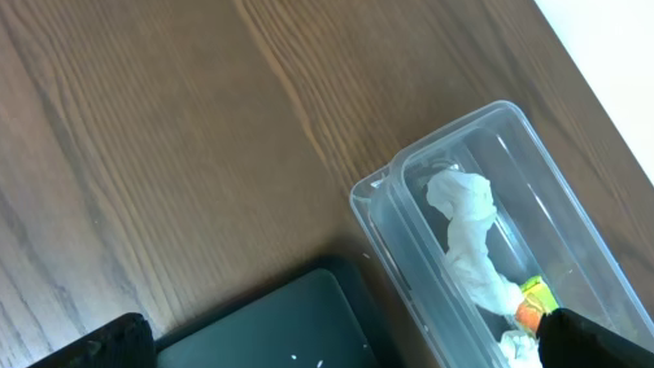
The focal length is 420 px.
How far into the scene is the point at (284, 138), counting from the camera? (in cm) 40.1 cm.
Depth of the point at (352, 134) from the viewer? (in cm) 41.8 cm.
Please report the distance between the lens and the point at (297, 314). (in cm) 35.7 cm.
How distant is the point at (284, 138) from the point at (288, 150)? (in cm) 1.3 cm.
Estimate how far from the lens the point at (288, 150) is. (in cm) 39.8 cm.
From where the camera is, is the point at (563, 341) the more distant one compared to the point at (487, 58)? No.
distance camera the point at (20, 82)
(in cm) 36.0 cm.
